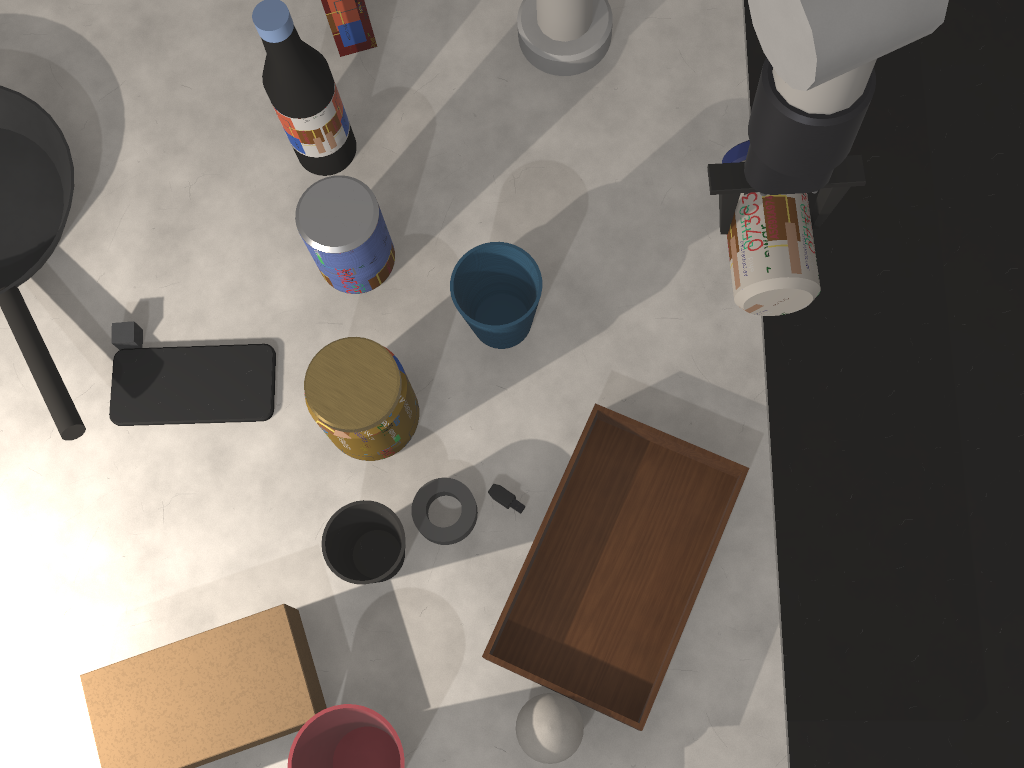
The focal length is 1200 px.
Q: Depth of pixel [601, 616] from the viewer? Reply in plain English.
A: Pixel [601, 616] is at a depth of 104.5 cm.
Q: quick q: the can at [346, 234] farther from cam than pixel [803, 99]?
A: yep
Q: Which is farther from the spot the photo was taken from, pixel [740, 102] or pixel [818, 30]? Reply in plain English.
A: Depth comparison of pixel [740, 102] and pixel [818, 30]: the farther is pixel [740, 102].
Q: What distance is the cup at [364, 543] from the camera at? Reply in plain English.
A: Relative to the camera, the cup at [364, 543] sits at a depth of 107.2 cm.
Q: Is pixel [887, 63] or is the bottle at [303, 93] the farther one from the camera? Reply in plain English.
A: Looking at pixel [887, 63] and the bottle at [303, 93], the one further back is pixel [887, 63].
